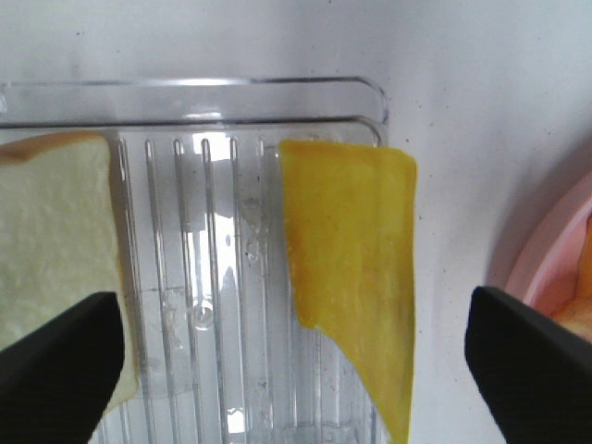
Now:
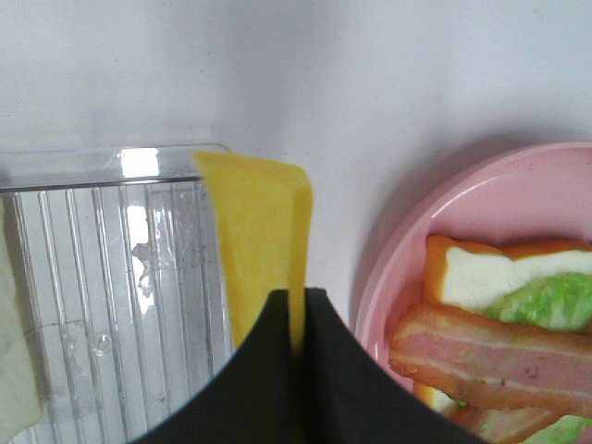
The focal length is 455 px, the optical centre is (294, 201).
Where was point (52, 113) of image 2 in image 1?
[164, 49]
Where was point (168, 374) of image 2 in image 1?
[272, 356]
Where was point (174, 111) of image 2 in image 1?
[297, 50]
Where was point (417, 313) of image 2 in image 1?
[576, 311]
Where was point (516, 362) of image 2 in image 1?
out of view
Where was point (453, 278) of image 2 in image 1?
out of view
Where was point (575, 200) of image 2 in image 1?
out of view
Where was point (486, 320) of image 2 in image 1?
out of view
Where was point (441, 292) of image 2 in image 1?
out of view
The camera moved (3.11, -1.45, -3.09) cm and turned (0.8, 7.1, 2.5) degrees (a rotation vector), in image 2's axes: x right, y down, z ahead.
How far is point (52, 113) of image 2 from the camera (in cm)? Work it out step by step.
Match in image 1: (164, 49)
Lens distortion: small
With the camera's turn undone = (164, 49) rotated by (-0.8, -7.1, -2.5) degrees = (94, 57)
Parallax in y = 57 - 113 = -56 px
Pixels from centre = 57 - 201 = -144 px
Depth = (focal length * move down - pixels from centre * move ahead) / parallax = (455 * (-1.45) - (-144) * (-3.09)) / (-56) = (-659.75 - 444.96) / (-56) = -1104.71 / (-56) = 19.7 cm
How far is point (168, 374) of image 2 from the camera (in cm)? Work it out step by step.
Match in image 1: (272, 356)
Lens distortion: small
With the camera's turn undone = (272, 356) rotated by (-0.8, -7.1, -2.5) degrees = (222, 367)
Parallax in x = 222 - 168 = 54 px
Pixels from centre = 222 - 294 = -72 px
Depth = (focal length * move right - pixels from centre * move ahead) / parallax = (455 * 3.11 - (-72) * (-3.09)) / 54 = (1415.05 - 222.48) / 54 = 1192.57 / 54 = 22.1 cm
